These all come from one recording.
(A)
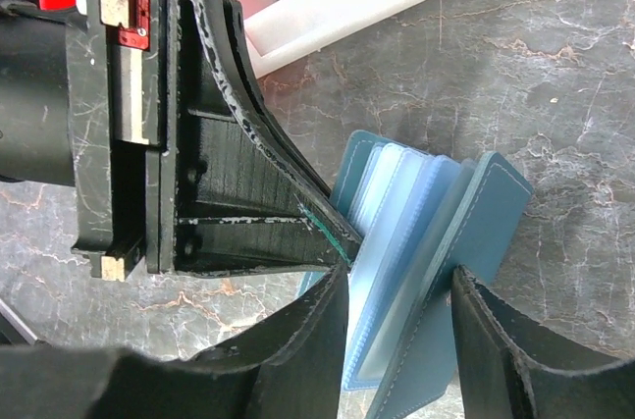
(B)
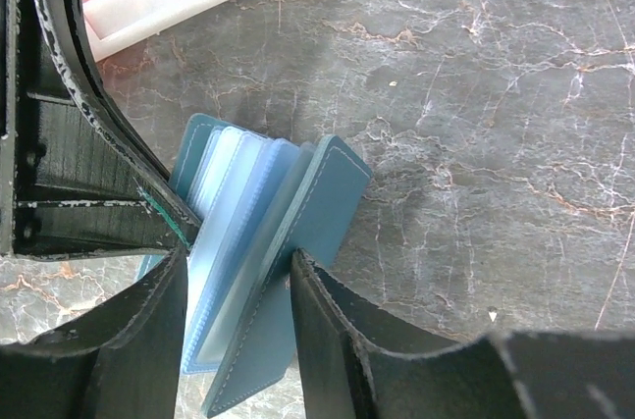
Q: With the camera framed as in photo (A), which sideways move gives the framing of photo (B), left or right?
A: Right
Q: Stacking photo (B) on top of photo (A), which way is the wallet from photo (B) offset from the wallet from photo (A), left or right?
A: Left
